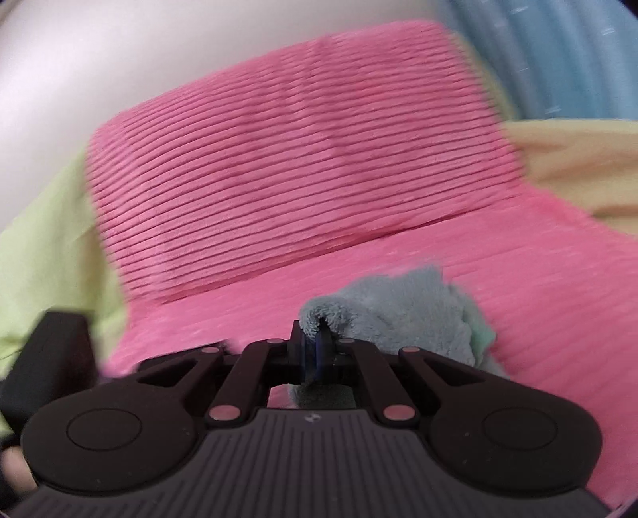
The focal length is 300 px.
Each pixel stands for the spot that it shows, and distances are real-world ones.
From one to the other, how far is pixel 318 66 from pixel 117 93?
1.995ft

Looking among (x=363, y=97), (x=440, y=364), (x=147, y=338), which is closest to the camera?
(x=440, y=364)

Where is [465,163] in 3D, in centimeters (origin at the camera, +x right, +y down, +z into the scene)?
(28.7, -19.6, 50.4)

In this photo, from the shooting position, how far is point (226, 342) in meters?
0.357

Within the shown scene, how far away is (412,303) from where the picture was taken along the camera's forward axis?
149mm

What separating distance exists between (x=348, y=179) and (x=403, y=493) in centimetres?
50.9

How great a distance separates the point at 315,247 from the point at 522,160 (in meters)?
0.441

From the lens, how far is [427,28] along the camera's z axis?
513 millimetres

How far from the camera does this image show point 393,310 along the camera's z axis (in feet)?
0.474

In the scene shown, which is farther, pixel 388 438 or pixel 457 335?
pixel 457 335

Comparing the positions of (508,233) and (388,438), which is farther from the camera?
(508,233)

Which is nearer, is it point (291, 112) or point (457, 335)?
point (457, 335)

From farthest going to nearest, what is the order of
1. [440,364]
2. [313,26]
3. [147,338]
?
1. [313,26]
2. [147,338]
3. [440,364]

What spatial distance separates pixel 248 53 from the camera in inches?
25.36

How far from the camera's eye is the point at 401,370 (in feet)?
0.276

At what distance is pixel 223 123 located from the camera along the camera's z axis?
0.488 metres

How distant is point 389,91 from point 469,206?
0.270 m

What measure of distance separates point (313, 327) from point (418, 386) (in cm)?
5.7

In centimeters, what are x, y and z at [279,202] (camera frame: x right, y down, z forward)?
(-6.5, -10.7, 50.6)

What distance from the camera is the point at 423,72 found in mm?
502

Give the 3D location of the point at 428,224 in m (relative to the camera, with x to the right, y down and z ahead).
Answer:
(0.199, -0.070, 0.506)

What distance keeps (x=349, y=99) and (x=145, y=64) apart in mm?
622

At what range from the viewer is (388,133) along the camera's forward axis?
1.659 feet
